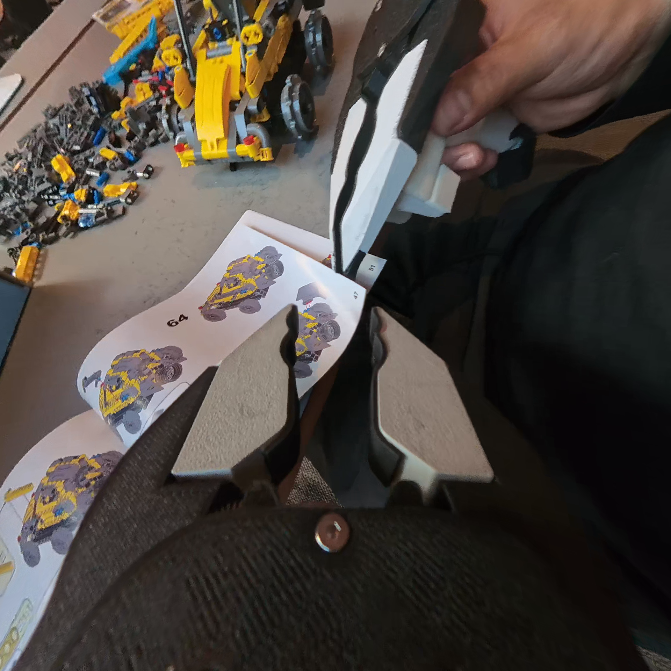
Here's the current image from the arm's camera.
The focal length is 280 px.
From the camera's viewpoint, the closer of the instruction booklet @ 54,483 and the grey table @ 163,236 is the instruction booklet.
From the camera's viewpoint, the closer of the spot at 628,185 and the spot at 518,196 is the spot at 628,185.
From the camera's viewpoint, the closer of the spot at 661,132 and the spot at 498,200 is the spot at 661,132.
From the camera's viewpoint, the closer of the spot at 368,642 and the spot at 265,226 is the spot at 368,642.
